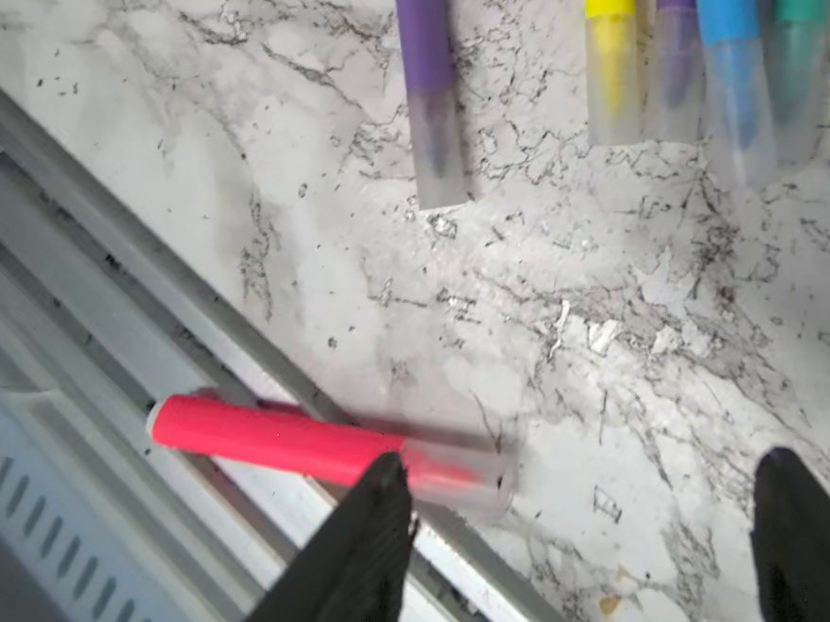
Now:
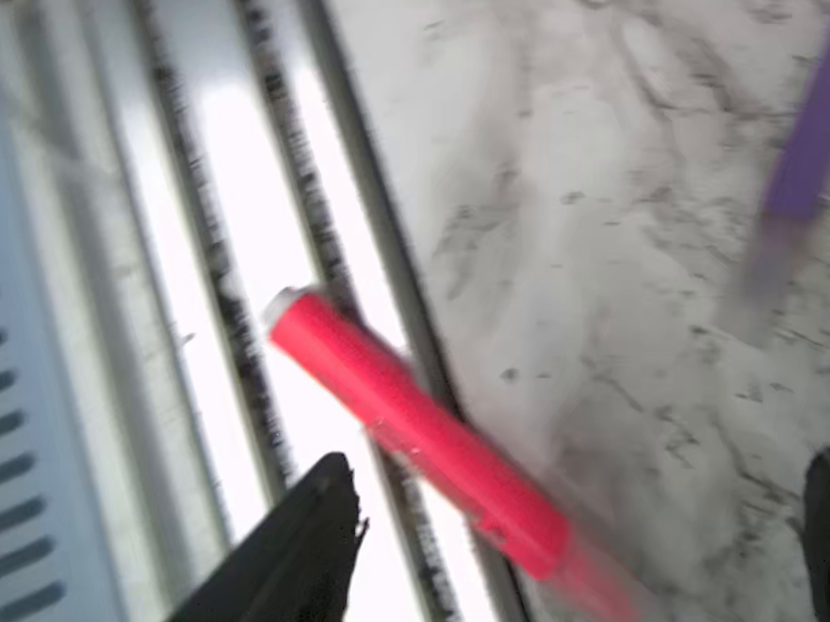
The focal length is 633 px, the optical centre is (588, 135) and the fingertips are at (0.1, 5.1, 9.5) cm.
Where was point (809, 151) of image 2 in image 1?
[410, 22]
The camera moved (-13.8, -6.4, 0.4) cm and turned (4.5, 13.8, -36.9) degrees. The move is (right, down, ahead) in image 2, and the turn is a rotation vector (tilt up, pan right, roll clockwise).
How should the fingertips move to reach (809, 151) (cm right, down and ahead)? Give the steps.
Match in image 1: (410, 22)
Lens distortion: small
Corrected for the turn = (410, 22) rotated by (-4.5, -13.8, 36.9) degrees = (346, -77)
Shift in x = 346 - 809 = -463 px
Pixels from centre = 346 - 588 = -242 px
Depth = (focal length · move right - pixels from centre · move ahead) / shift = (633 · (-13.8) - (-242) · 0.4) / (-463) = (-8735.4 - (-96.8)) / (-463) = -8638.6 / (-463) = 18.7 cm
Right of the camera = (x - centre x) · depth / focal length = (809 - 588) · 18.7 / 633 = 6.5 cm
Down from the camera = (y - centre y) · depth / focal length = (151 - 135) · 18.7 / 633 = 0.5 cm
Offset = (right, down, depth) - fingertips = (6.5, 0.5, 18.7) - (0.1, 5.1, 9.5) = (6.4, -4.6, 9.2) cm
If I closed now, would that point be between the fingertips? no
